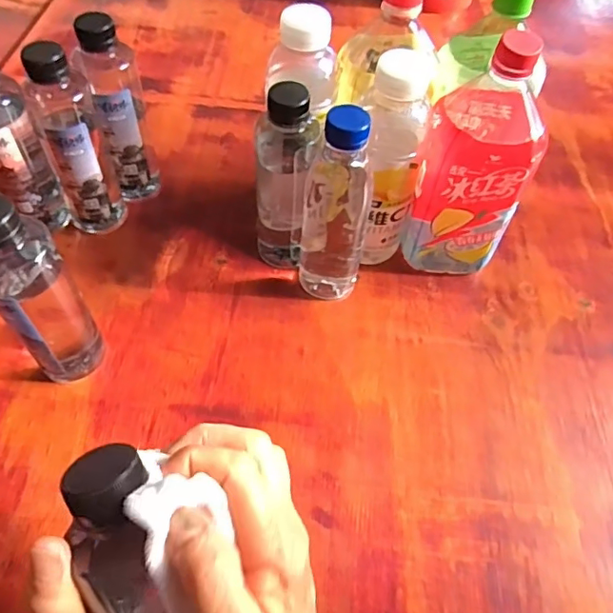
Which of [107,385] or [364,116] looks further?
[107,385]

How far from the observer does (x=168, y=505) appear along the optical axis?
0.21 meters

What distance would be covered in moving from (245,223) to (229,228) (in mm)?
17

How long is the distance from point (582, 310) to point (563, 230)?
10.3 centimetres

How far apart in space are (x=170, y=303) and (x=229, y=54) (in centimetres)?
40.8

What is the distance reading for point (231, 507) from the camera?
0.731ft

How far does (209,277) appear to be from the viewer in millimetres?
519

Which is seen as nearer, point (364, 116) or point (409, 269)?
point (364, 116)

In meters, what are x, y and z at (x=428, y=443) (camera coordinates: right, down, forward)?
(0.098, 0.110, 0.435)

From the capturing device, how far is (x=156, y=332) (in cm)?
48.2

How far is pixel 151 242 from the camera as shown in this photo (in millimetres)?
542

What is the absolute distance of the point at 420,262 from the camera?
0.52 meters

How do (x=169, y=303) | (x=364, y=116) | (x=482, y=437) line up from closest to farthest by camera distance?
(x=364, y=116), (x=482, y=437), (x=169, y=303)

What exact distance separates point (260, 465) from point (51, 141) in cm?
35.3

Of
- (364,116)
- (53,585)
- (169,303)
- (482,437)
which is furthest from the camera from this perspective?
(169,303)

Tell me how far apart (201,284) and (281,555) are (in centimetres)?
33.3

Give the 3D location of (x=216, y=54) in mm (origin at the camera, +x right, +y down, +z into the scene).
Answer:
(-122, -342, 734)

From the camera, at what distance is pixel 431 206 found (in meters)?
0.46

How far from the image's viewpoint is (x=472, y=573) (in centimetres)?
38.2

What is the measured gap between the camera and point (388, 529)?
39.6 centimetres

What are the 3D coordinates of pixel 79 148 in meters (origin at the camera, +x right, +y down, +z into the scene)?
(-0.193, -0.135, 0.460)

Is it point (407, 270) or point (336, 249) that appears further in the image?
point (407, 270)

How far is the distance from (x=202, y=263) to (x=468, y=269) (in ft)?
0.85
